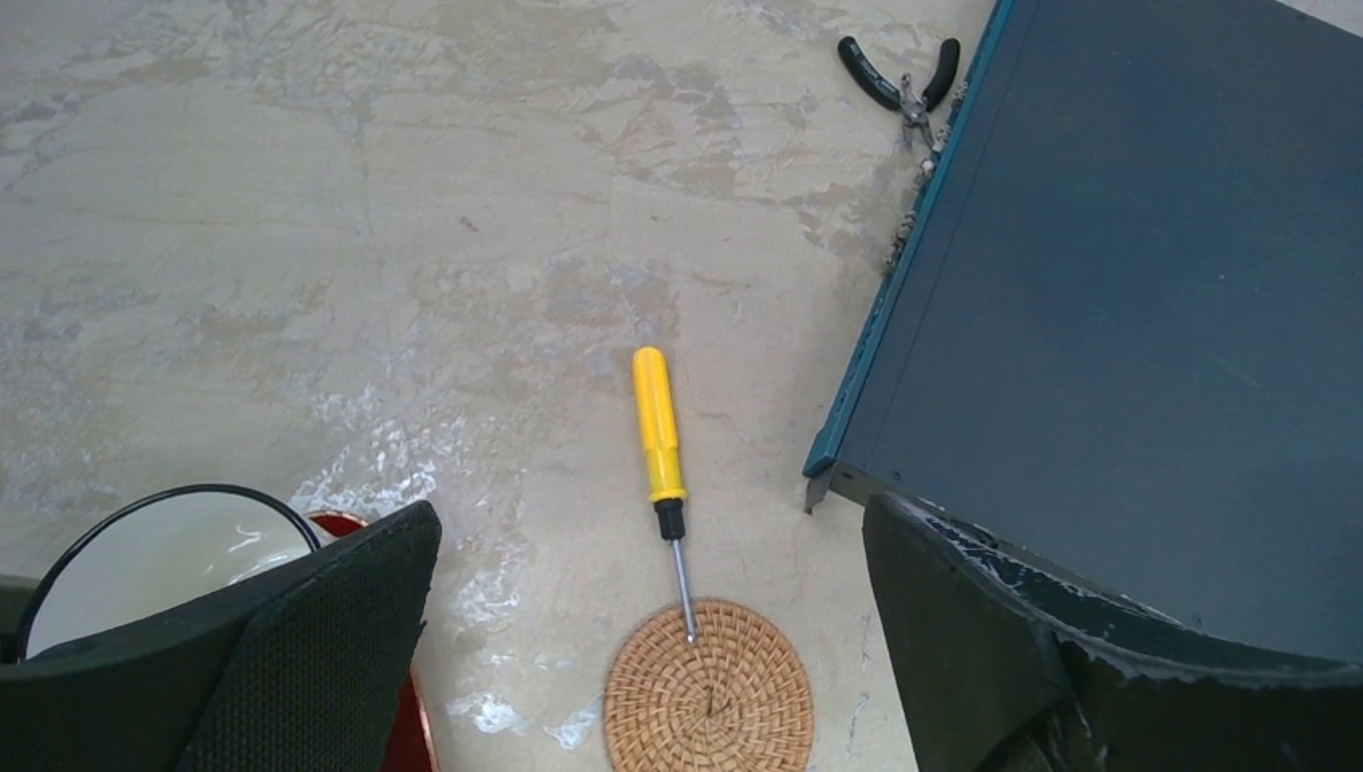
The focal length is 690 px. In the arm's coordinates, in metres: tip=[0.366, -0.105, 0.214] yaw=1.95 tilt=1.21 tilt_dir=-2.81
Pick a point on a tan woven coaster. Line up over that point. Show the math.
Tan woven coaster: at (708, 700)
Spot straight below the gripper: (624, 595)
Offset right in the picture ≈ 0.040 m
Offset up in the picture ≈ -0.046 m
Picture right, in the arm's axes = (cos(yaw), sin(yaw)) = (cos(1.95), sin(1.95)) = (-0.370, 0.929)
Picture up, in the arm's axes = (-sin(yaw), cos(yaw)) = (-0.929, -0.370)
Move = offset right × picture right + offset up × picture up = 0.040 × (-0.370, 0.929) + (-0.046) × (-0.929, -0.370) = (0.028, 0.054) m
Goal = tip + move = (0.366, -0.105) + (0.028, 0.054) = (0.394, -0.051) m
Length of the move = √(0.028² + 0.054²) = 0.061 m
Lined up before moving (within 0.02 m)? 0.061 ≥ 0.02, so no
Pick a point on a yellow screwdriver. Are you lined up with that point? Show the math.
Yellow screwdriver: at (650, 365)
Spot straight below the gripper: (624, 595)
Offset right in the picture ≈ 0.009 m
Offset up in the picture ≈ 0.113 m
Picture right, in the arm's axes = (cos(yaw), sin(yaw)) = (cos(1.95), sin(1.95)) = (-0.370, 0.929)
Picture up, in the arm's axes = (-sin(yaw), cos(yaw)) = (-0.929, -0.370)
Move = offset right × picture right + offset up × picture up = 0.009 × (-0.370, 0.929) + 0.113 × (-0.929, -0.370) = (-0.108, -0.033) m
Goal = tip + move = (0.366, -0.105) + (-0.108, -0.033) = (0.258, -0.138) m
Length of the move = √((-0.108)² + (-0.033)²) = 0.113 m
Lined up (within 0.02 m)? 0.113 ≥ 0.02, so no
